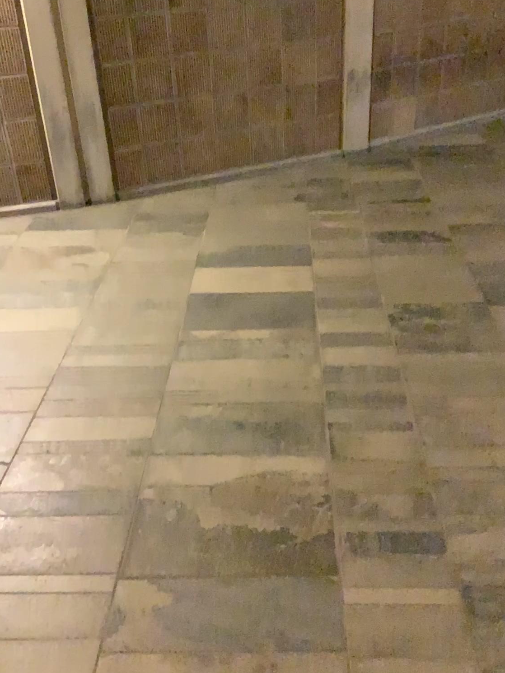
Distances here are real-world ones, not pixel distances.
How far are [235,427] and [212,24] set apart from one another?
2.91 m

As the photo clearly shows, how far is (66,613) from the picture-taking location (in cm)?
188

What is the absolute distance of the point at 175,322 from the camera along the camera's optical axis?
3.17m

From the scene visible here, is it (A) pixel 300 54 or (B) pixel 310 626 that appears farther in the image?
(A) pixel 300 54

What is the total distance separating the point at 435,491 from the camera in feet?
7.20

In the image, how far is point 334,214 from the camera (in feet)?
13.8

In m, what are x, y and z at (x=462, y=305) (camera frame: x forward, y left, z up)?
(3.17, -0.93, 0.14)

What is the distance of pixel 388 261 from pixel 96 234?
166cm

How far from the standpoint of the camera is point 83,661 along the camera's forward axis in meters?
1.77

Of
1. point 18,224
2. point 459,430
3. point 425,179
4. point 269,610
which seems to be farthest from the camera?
point 425,179

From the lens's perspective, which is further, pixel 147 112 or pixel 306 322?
pixel 147 112

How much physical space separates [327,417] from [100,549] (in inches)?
35.5

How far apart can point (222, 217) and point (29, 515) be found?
8.03ft

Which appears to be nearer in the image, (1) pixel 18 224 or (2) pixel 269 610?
(2) pixel 269 610

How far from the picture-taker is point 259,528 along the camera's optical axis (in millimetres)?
2103

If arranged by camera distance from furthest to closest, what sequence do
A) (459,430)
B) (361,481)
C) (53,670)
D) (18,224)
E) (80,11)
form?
(18,224), (80,11), (459,430), (361,481), (53,670)

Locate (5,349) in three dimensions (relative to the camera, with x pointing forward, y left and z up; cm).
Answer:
(305, 104, -5)

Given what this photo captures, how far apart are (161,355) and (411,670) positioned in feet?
5.30

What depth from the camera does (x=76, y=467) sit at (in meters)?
2.37

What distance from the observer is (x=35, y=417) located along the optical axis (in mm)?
2623

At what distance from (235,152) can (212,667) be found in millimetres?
3737

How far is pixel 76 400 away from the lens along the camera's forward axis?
2701 mm

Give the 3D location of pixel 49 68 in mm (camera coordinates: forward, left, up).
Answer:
(4064, 1159, 1532)
